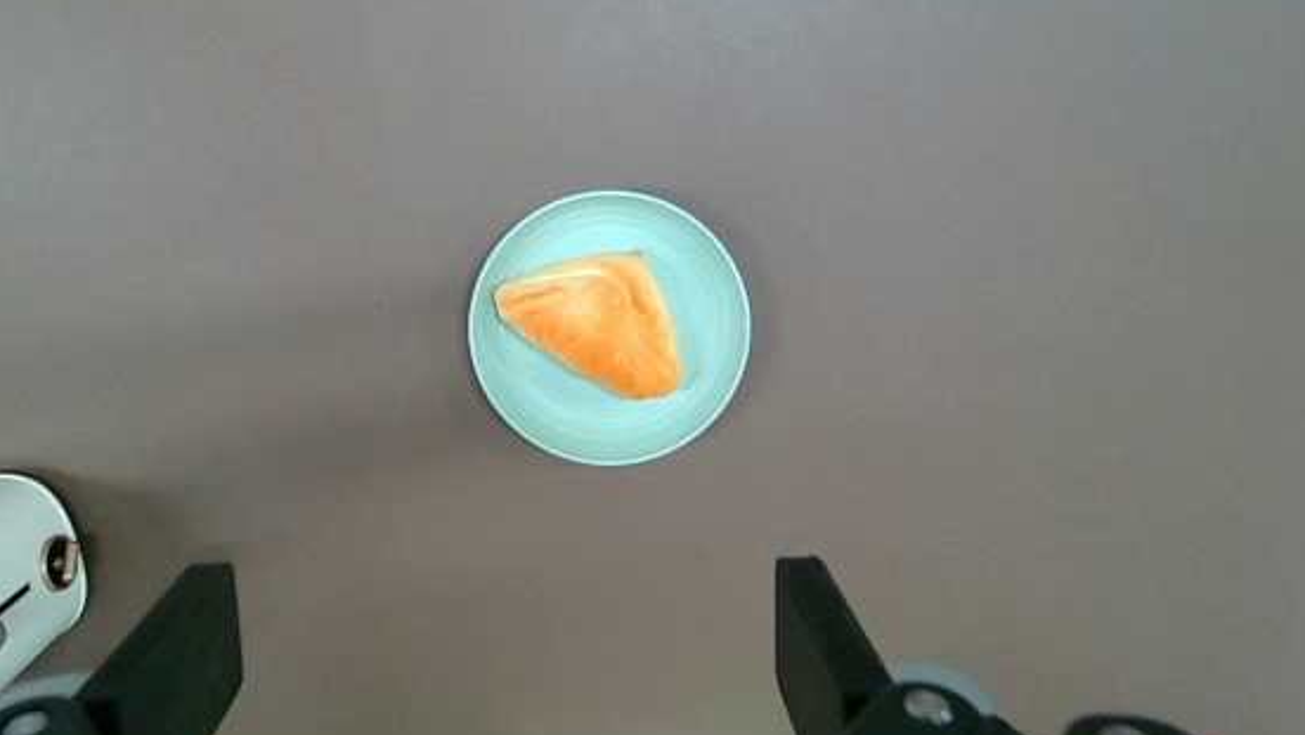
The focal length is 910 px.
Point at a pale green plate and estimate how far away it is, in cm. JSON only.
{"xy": [559, 410], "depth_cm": 67.4}
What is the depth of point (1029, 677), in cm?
70.7
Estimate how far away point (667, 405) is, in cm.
67.1
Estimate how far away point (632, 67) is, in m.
0.651
